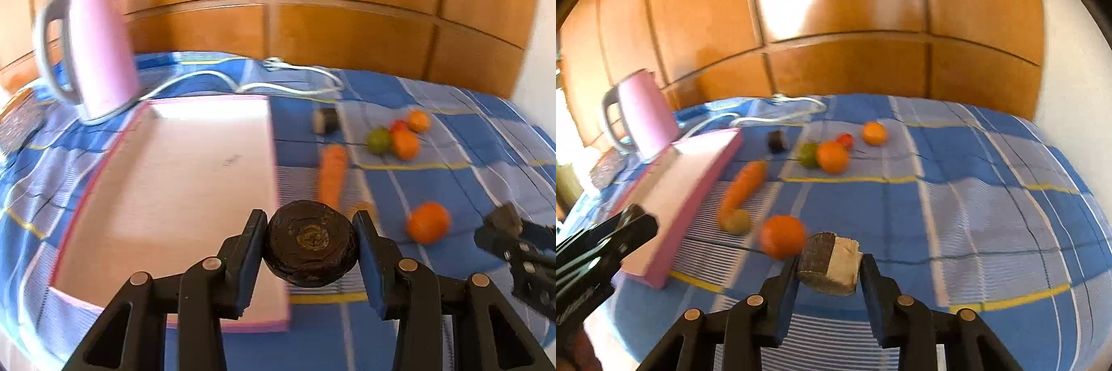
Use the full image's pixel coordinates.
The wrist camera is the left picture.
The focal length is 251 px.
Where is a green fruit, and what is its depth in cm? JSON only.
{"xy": [379, 142], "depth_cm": 29.9}
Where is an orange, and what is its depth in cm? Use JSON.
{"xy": [428, 221], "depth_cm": 18.8}
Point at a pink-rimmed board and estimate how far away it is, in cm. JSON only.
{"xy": [169, 193], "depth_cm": 22.1}
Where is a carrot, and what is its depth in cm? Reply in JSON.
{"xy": [334, 175], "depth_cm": 24.2}
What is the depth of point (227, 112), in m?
0.351
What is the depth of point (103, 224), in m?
0.171
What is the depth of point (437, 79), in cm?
57.7
